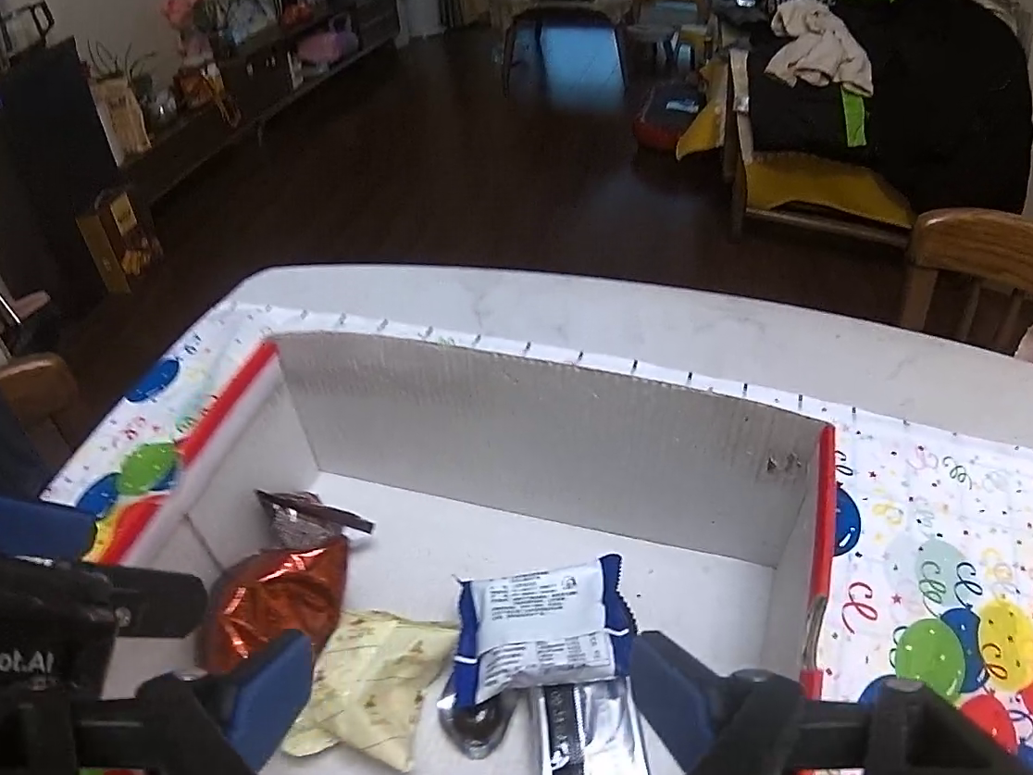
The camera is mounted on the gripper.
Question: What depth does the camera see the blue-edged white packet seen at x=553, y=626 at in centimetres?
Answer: ~30.0 cm

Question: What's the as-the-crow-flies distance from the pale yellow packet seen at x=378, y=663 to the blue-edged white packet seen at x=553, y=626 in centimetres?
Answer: ~7.9 cm

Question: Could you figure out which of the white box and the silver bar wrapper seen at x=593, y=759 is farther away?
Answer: the white box

